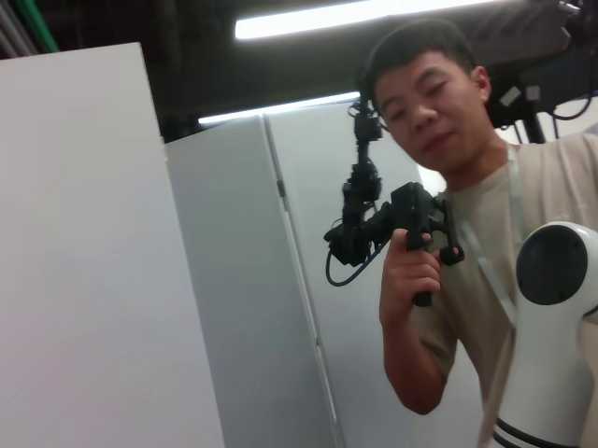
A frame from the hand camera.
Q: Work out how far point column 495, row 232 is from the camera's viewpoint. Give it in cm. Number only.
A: 86.0
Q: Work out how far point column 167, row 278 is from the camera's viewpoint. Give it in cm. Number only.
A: 83.6
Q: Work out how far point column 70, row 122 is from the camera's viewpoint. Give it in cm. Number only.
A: 85.2
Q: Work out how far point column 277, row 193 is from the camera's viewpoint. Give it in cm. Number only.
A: 141.5
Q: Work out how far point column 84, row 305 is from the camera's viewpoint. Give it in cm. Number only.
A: 80.2
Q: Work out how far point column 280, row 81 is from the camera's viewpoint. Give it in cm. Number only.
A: 519.5
